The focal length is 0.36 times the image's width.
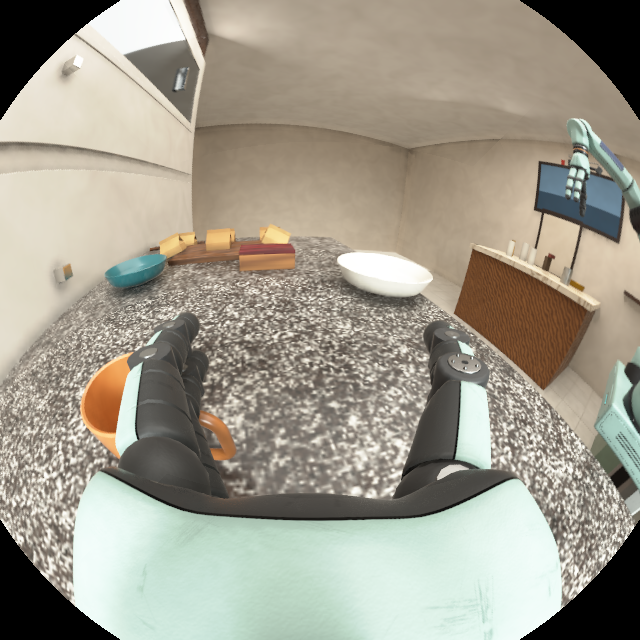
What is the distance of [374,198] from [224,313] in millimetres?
5682

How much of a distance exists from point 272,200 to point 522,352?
516.5cm

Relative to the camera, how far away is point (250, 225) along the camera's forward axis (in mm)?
4632

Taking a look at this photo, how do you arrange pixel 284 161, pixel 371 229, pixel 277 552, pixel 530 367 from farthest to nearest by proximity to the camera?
pixel 371 229 > pixel 284 161 > pixel 530 367 > pixel 277 552

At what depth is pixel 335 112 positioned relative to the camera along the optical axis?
2.891m

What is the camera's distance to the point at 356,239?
544.6 centimetres

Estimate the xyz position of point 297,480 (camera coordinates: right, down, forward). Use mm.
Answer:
(-20, 146, 170)

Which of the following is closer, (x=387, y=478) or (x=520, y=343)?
(x=387, y=478)

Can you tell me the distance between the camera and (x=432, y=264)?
4528mm

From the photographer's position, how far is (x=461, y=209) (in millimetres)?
3433

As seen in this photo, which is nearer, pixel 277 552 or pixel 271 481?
pixel 277 552

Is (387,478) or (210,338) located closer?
(387,478)

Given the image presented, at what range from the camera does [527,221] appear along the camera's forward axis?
7.093 feet

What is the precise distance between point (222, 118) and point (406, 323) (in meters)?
5.106

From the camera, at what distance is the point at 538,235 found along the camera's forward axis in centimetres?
201.5

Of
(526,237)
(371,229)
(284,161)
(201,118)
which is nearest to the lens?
(526,237)

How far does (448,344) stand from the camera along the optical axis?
0.365ft

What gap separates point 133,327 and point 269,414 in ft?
1.139

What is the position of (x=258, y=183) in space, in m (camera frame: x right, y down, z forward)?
(-1.335, -2.963, 4.196)

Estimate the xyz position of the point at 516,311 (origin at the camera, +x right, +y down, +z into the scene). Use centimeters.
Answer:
(207.2, -9.0, 176.5)

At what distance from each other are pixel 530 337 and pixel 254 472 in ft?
8.592

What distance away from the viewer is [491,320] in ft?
6.928

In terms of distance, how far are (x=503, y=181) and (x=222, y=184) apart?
540.3cm
